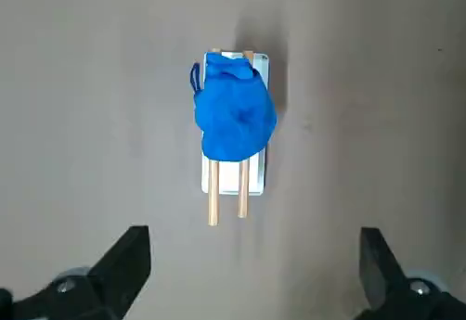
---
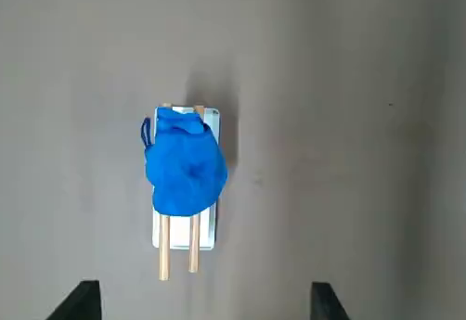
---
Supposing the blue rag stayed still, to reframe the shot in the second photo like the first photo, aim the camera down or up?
down
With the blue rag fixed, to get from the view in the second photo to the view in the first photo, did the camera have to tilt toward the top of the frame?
no
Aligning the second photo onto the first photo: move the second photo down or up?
up
